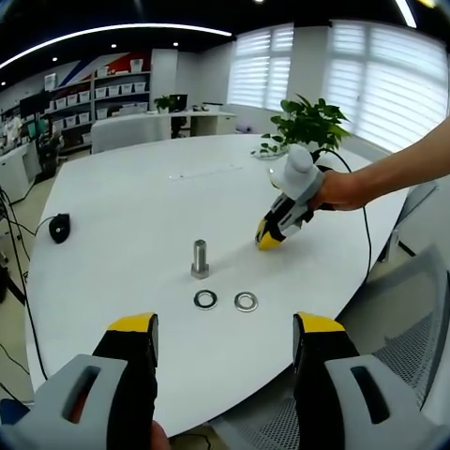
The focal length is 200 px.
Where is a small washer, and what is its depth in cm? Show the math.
Location: (204, 292)
Opposite edges: (193, 300), (217, 300)
Size in pixels = 217 - 193 = 24 px
Real size ~ 3.6 cm
Depth = focal length * real size / size in pixels = 200 * 3.6 / 24 = 30.0 cm
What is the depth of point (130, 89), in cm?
331.1
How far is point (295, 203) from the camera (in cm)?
31.9
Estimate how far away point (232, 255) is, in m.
0.374
